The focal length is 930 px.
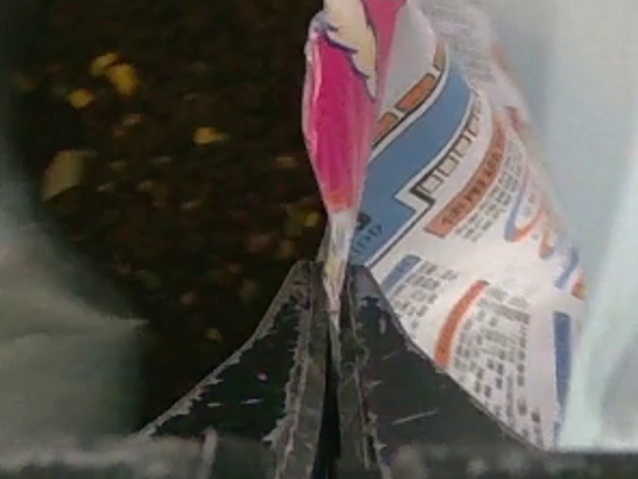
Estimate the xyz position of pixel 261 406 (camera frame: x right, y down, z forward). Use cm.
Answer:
(-0.5, 1.6, 9.0)

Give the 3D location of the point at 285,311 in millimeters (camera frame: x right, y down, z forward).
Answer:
(-4, 9, 120)

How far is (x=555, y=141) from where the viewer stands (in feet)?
1.347

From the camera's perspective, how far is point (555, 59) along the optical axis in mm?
417

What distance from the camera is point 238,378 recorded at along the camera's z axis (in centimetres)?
9.7

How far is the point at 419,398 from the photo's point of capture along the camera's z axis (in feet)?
0.301

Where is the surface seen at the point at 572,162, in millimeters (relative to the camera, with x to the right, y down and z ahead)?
(112, -34, 407)

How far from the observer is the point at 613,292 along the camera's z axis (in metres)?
0.394

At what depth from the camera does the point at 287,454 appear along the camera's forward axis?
7.8 cm

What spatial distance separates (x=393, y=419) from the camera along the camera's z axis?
3.39 inches

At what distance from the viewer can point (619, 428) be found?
1.255 ft

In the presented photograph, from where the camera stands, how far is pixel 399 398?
92 millimetres
